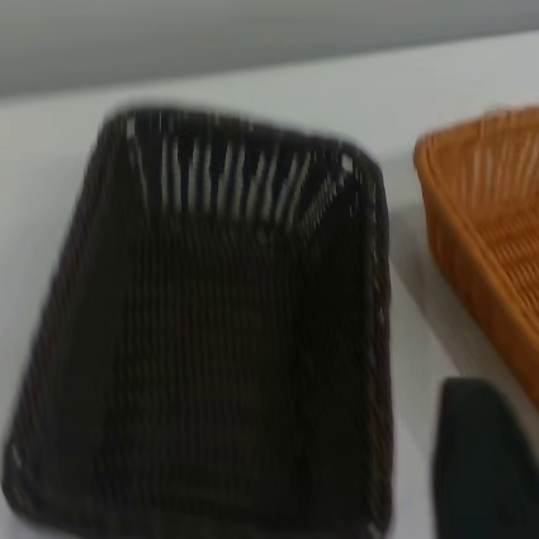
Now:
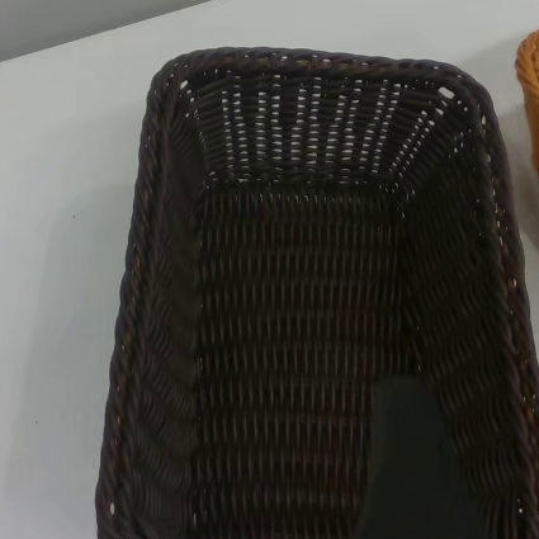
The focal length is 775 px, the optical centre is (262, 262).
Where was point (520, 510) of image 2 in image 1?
[363, 492]
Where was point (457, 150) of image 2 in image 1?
[352, 214]
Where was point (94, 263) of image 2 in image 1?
[32, 275]
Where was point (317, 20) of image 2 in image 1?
[261, 107]
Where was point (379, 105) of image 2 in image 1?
[293, 169]
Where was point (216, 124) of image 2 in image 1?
[155, 169]
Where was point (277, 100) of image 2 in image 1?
[208, 154]
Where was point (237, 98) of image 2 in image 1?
[175, 147]
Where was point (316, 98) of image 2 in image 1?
[241, 156]
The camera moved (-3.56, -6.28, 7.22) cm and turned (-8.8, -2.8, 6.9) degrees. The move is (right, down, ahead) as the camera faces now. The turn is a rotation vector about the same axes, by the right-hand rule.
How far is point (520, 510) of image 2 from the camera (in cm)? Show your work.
In image 1: (363, 492)
Lens distortion: small
With the camera's turn undone = (363, 492) rotated by (8.8, 2.8, -6.9) degrees = (417, 353)
Disparity in y = 353 − 510 = -157 px
Pixels from centre = 353 − 262 = 91 px
Depth = (focal length × move down − pixels from centre × move ahead) / disparity = (775 × (-6.28) − 91 × 7.22) / (-157) = (-4867 − 657.02) / (-157) = -5524.02 / (-157) = 35.2 cm
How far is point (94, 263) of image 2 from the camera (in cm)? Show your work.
In image 1: (32, 275)
Lens distortion: small
With the camera's turn undone = (32, 275) rotated by (8.8, 2.8, -6.9) degrees = (67, 181)
Disparity in y = 181 − 263 = -82 px
Pixels from centre = 181 − 262 = -81 px
Depth = (focal length × move down − pixels from centre × move ahead) / disparity = (775 × (-6.28) − (-81) × 7.22) / (-82) = (-4867 − (-584.82)) / (-82) = -4282.18 / (-82) = 52.2 cm
